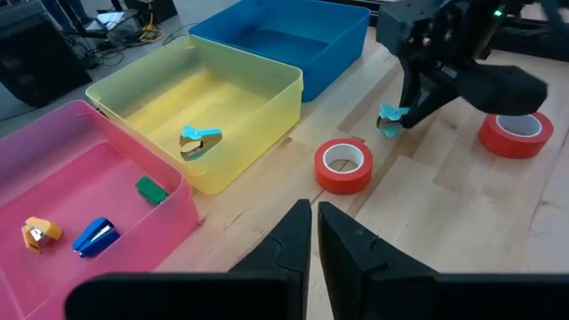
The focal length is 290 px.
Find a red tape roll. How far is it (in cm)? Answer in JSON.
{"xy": [340, 182], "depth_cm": 29.2}
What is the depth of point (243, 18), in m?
0.561
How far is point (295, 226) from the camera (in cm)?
8.2
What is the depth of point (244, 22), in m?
0.566
